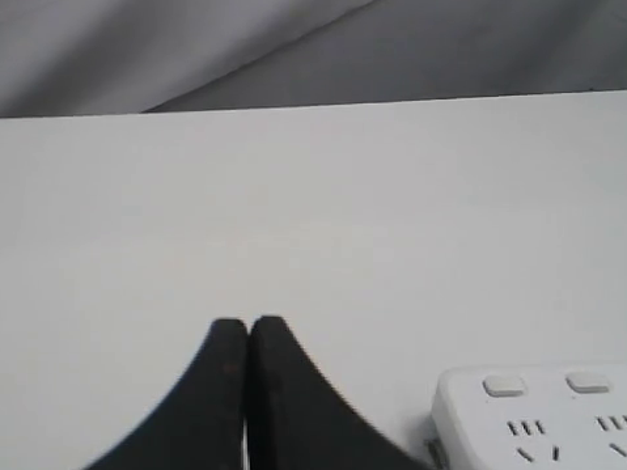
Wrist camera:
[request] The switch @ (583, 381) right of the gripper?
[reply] yes
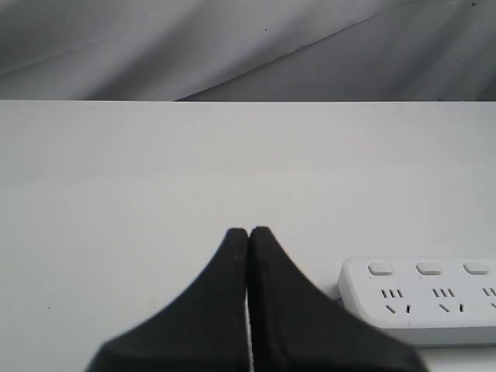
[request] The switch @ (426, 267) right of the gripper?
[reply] yes
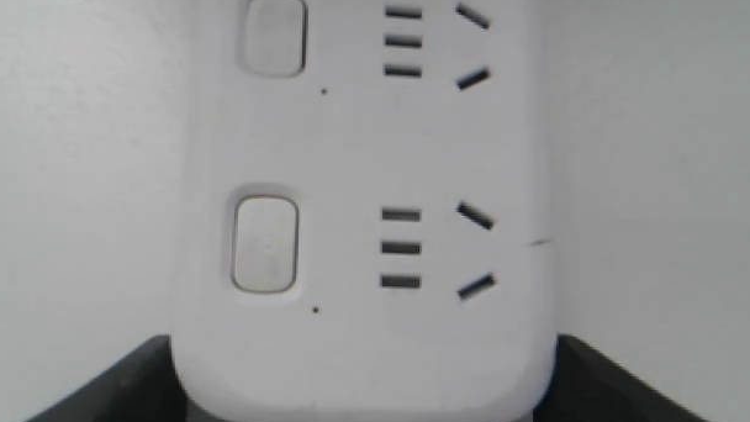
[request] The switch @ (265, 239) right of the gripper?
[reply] no
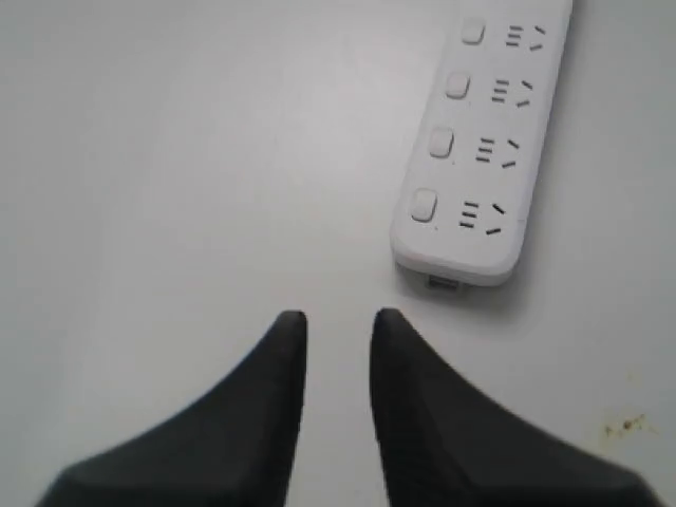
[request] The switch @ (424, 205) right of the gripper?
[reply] yes
